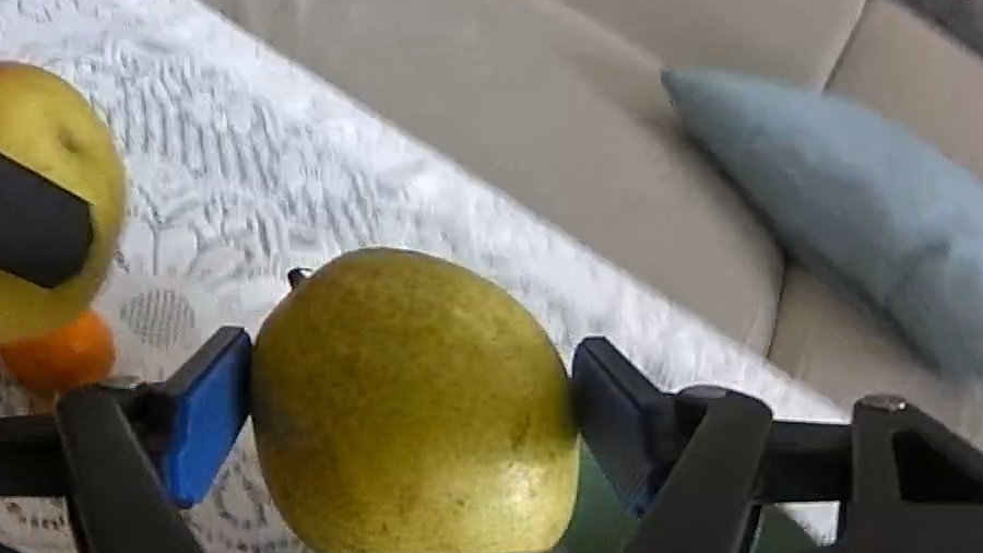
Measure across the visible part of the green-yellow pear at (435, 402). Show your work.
True size ≈ 5.2 cm
Edge pixels: (250, 408), (571, 398)
Size in the image = √((571 - 250)² + (408 - 398)²) = 321 px
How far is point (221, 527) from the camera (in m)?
0.255
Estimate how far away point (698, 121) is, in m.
0.766
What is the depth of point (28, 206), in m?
0.128
